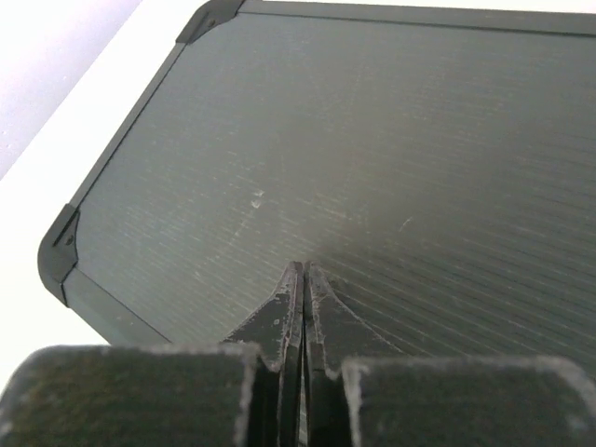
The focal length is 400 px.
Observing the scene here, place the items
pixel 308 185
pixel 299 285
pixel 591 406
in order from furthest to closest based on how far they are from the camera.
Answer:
pixel 308 185, pixel 299 285, pixel 591 406

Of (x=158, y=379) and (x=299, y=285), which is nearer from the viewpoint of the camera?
(x=158, y=379)

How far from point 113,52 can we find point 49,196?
0.20m

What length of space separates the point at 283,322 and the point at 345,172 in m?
0.09

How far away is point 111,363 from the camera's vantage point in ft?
0.11

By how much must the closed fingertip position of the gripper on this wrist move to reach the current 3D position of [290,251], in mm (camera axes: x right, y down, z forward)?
(-6, -6, 13)

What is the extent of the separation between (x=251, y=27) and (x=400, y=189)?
0.14 meters

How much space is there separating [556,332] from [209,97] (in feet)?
0.63

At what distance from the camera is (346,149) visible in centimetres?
17.1

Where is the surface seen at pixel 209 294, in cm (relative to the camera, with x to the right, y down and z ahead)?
(-3.7, 3.0, 17.1)

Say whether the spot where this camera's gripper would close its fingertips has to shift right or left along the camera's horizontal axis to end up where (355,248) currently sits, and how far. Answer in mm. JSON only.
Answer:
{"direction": "right", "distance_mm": 19}

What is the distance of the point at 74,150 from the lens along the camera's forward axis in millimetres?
447

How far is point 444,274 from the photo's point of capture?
0.444 feet

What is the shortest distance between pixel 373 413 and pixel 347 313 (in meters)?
0.07

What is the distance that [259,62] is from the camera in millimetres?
215

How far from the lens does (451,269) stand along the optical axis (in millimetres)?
135

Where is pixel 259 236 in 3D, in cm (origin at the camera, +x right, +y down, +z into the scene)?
(-1.6, 0.5, 17.2)

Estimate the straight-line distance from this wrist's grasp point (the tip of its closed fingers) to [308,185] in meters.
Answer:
0.04

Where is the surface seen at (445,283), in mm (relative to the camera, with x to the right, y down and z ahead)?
(50, 20, 134)

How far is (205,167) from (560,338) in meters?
0.16

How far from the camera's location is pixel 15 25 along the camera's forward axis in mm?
496

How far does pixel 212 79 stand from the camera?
0.23 m

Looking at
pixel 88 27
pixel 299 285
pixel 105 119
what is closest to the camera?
pixel 299 285

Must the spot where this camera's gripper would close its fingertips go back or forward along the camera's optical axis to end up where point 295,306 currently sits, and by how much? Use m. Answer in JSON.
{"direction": "back", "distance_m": 0.049}

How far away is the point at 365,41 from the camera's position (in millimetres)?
189

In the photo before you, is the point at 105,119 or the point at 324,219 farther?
the point at 105,119

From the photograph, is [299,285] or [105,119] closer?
[299,285]
